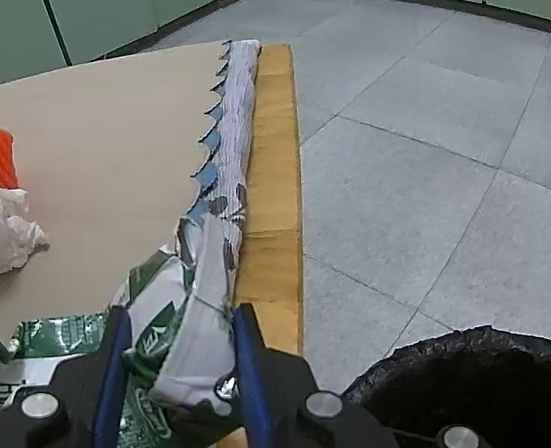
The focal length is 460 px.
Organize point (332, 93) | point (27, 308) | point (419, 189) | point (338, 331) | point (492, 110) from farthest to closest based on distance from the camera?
1. point (332, 93)
2. point (492, 110)
3. point (419, 189)
4. point (338, 331)
5. point (27, 308)

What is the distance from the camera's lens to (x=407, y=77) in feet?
4.724

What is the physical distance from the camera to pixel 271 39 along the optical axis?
1816 mm

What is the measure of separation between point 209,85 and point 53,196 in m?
0.163

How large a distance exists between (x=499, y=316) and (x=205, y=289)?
0.782m

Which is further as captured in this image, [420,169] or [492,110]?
[492,110]

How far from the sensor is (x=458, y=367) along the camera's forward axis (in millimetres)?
405

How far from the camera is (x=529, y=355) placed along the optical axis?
0.379 m

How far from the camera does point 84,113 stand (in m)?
0.379

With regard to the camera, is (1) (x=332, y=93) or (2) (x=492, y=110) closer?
(2) (x=492, y=110)

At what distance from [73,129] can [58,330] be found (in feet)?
0.861

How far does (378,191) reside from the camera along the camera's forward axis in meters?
1.039

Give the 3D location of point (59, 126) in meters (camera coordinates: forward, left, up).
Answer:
(0.367, 0.188, 0.086)

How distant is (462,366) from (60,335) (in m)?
0.379

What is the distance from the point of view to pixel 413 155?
112.1 centimetres

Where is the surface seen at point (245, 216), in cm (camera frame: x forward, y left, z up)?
(27.1, 1.7, 0.4)

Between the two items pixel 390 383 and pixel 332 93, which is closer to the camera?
pixel 390 383

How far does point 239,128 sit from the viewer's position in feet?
1.042

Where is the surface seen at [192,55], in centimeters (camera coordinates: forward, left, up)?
(43.4, 7.9, 16.9)

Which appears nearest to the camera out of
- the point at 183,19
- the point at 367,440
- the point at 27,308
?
the point at 367,440

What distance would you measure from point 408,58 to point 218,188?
149.4cm

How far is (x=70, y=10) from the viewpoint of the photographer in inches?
63.31

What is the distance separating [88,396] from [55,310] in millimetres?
151
